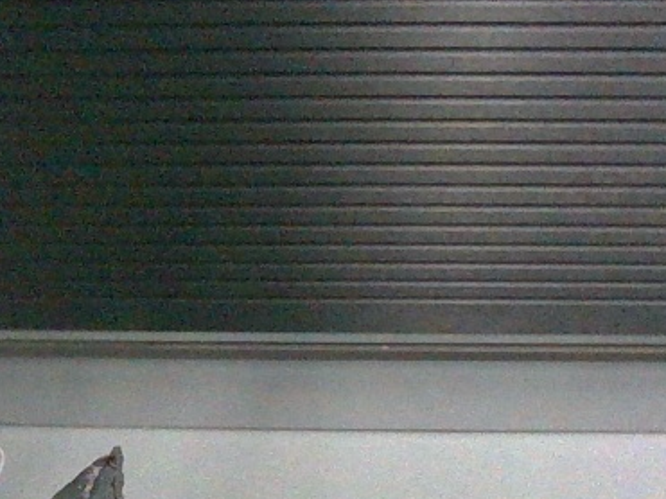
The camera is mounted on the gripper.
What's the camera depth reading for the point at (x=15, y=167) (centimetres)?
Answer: about 75.9 cm
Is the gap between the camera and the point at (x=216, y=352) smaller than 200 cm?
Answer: yes
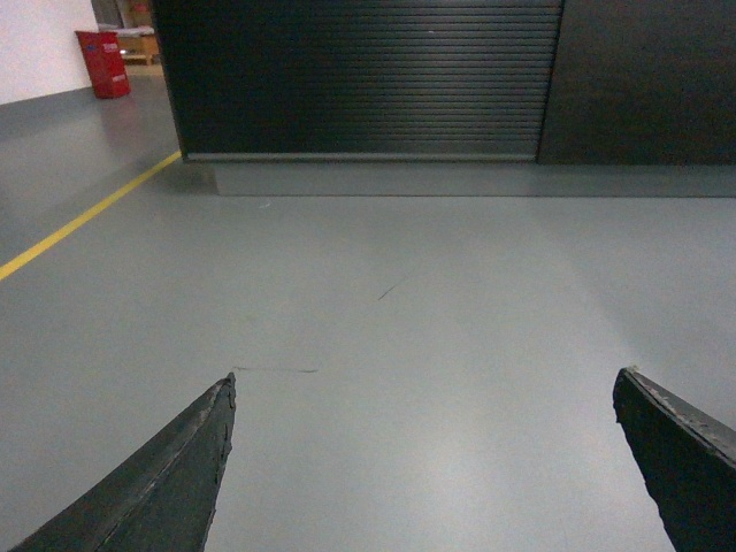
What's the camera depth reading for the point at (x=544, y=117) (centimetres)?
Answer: about 163.7 cm
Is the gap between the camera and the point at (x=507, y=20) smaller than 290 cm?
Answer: yes
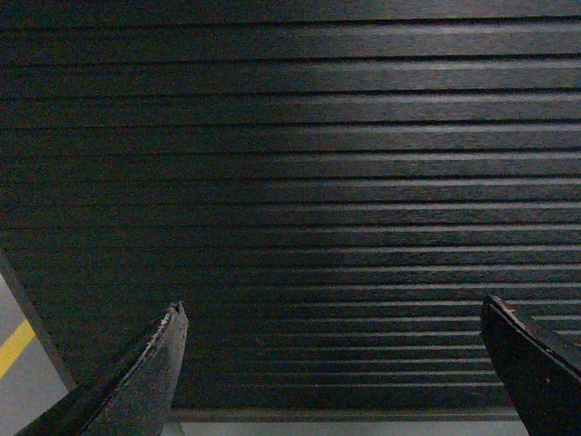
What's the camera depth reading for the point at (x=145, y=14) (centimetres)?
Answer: about 22.7 cm
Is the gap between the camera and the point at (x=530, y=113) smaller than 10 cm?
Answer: no
